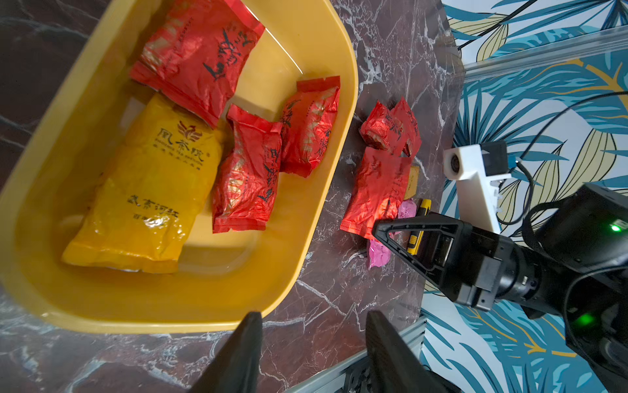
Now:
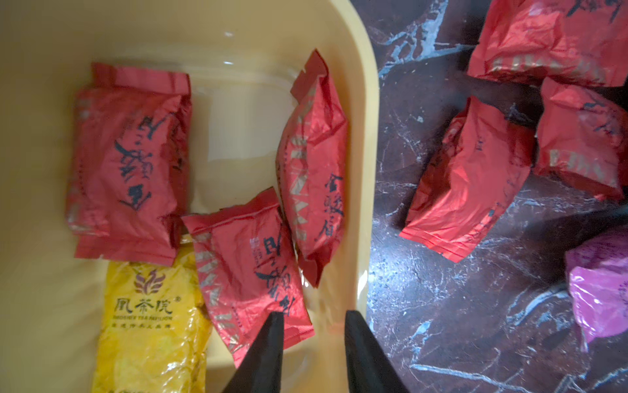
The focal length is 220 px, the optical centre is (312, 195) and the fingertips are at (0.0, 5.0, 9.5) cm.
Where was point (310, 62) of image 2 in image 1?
[332, 78]
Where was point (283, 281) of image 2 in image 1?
[274, 178]
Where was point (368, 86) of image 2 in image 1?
[353, 105]
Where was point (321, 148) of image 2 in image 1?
[328, 115]
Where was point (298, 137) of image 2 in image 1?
[319, 104]
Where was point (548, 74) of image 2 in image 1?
[380, 147]
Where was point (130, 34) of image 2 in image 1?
out of view
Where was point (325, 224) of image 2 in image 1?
[319, 150]
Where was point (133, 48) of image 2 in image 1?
out of view
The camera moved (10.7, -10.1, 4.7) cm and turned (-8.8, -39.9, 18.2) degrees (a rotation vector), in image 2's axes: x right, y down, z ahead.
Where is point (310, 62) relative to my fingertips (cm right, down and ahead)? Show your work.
In image 1: (332, 78)
Lens distortion: small
Without the rotation = (332, 78) rotated by (8.8, 39.9, -18.2) degrees = (470, -52)
Parallax in x = 470 - 310 = 160 px
Pixels from centre = 470 - 312 = 158 px
Depth = (focal length * move right - pixels from centre * move ahead) / parallax = (220 * 10.7 - 158 * 4.7) / 160 = (2354 - 742.6) / 160 = 1611.4 / 160 = 10.1 cm
Right of the camera ~ -0.1 cm
Down from the camera ~ -5.8 cm
Offset = (right, down, depth) - fingertips = (-0.1, -5.8, 10.1) - (0.0, 5.0, 9.5) = (-0.1, -10.8, 0.6) cm
Would closing now pinch that exact spot? no
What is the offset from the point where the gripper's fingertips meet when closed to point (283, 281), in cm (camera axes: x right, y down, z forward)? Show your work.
In image 1: (274, 178)
Lens distortion: small
Without the rotation = (274, 178) rotated by (8.8, 39.9, -18.2) degrees = (427, 125)
Parallax in y = 125 - 281 = -156 px
Pixels from centre = 125 - 195 = -70 px
Depth = (focal length * move down - pixels from centre * move ahead) / parallax = (220 * (-10.1) - (-70) * 4.7) / (-156) = (-2222 - (-329)) / (-156) = -1893 / (-156) = 12.1 cm
Right of the camera ~ -1.6 cm
Down from the camera ~ 4.4 cm
Offset = (right, down, depth) - fingertips = (-1.6, 4.4, 12.1) - (0.0, 5.0, 9.5) = (-1.6, -0.6, 2.6) cm
Would closing now pinch that exact spot? no
